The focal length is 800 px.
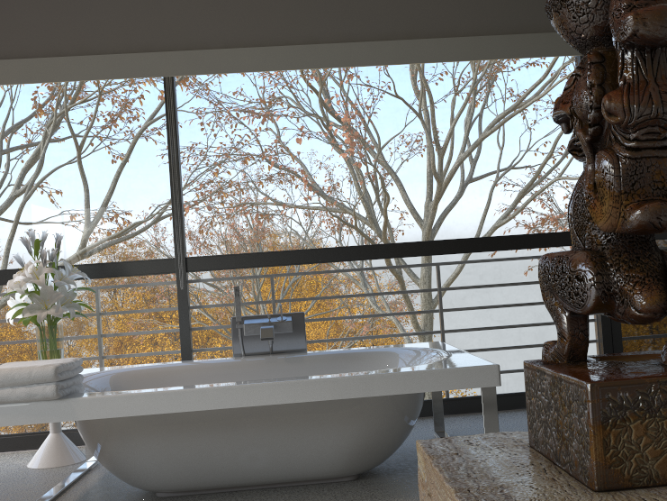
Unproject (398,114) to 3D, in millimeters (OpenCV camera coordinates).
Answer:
(566, -1178, 6944)

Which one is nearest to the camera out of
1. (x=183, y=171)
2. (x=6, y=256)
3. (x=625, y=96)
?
(x=625, y=96)

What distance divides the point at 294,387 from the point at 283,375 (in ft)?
3.69

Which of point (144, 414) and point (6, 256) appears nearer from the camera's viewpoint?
point (144, 414)

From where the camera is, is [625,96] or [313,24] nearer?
[625,96]

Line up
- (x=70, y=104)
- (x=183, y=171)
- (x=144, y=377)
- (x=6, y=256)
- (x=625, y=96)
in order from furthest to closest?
1. (x=70, y=104)
2. (x=6, y=256)
3. (x=183, y=171)
4. (x=144, y=377)
5. (x=625, y=96)

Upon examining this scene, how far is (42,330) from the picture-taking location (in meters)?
4.33

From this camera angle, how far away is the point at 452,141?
696 inches

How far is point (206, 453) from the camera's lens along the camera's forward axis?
3.23 metres

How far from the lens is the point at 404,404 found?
3.29m

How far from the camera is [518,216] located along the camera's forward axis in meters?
6.83

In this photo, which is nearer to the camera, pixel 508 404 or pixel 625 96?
pixel 625 96

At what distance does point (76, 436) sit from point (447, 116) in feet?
13.3

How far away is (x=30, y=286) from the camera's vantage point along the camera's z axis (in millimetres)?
4457

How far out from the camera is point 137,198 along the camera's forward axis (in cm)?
680

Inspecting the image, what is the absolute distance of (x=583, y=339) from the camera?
62 cm

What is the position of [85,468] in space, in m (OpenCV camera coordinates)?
(-1.25, 1.10, 4.06)

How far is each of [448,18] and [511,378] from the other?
122 inches

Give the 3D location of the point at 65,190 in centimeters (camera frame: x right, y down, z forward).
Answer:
(-227, -51, 687)

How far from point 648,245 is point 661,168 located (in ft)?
0.21

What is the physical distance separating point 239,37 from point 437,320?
2926mm

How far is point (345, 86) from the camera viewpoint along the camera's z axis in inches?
276

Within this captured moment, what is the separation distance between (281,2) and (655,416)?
475cm
